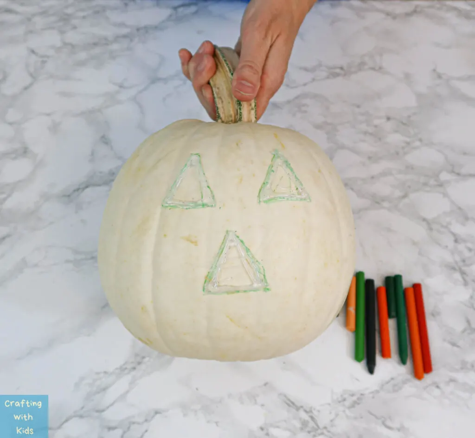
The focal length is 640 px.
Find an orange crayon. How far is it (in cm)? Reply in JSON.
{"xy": [414, 333], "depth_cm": 59.5}
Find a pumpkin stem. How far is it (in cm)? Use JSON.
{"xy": [225, 90], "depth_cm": 54.0}
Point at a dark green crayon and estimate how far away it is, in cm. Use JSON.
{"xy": [370, 324], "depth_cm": 59.8}
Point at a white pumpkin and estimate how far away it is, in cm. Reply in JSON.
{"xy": [226, 236], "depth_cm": 47.2}
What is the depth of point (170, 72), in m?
0.655
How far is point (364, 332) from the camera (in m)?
0.604
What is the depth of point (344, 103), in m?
0.656
